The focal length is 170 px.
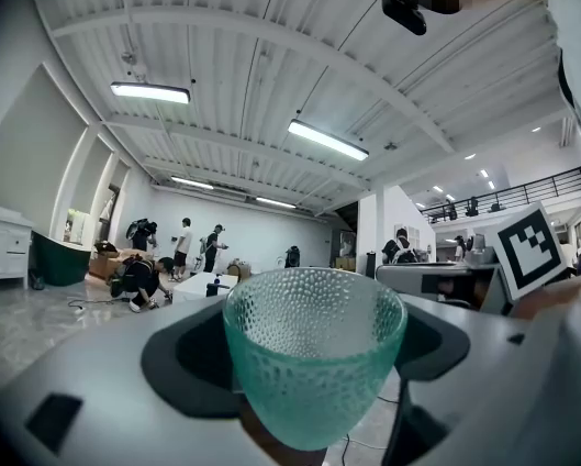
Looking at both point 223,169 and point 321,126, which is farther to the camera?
point 223,169

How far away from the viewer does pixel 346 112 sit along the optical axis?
1691 millimetres

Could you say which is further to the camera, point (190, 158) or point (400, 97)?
point (190, 158)

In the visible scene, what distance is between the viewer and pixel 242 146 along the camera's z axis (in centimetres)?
256.5

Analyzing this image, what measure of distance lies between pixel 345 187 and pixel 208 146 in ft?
10.495

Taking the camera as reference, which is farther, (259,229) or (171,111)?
(259,229)

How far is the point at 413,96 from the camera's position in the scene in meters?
1.172

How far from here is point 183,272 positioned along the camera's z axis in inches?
160.71

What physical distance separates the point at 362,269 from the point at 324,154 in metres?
2.638

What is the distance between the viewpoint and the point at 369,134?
1.972 m

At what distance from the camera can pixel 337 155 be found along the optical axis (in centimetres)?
264.2

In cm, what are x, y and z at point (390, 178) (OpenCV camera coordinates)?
(189.4, -102.5, 269.7)

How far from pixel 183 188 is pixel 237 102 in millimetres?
3544

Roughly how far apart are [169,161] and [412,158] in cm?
534.5

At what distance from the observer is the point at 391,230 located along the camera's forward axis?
115.12 inches

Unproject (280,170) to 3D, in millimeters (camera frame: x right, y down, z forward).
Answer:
(-243, -1395, 3586)

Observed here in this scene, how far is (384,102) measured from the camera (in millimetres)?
1387
